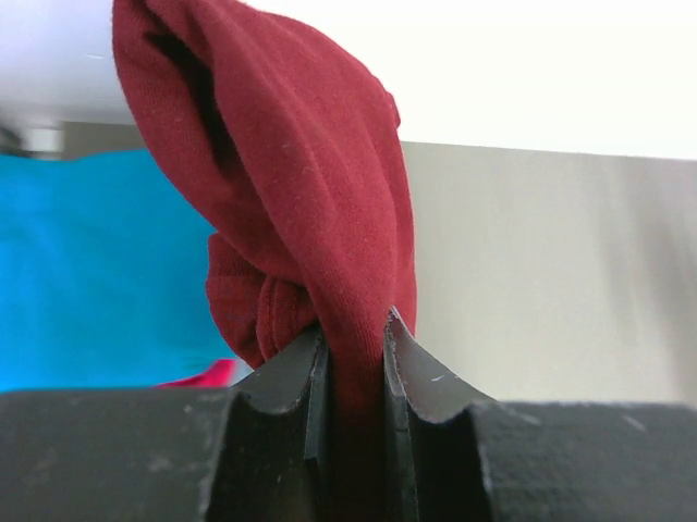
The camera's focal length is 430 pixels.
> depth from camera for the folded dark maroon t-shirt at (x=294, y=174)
10.0 centimetres.
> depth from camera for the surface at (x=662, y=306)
55.9 centimetres.
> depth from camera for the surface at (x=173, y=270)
28.6 centimetres.
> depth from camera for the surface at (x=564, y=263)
52.1 centimetres.
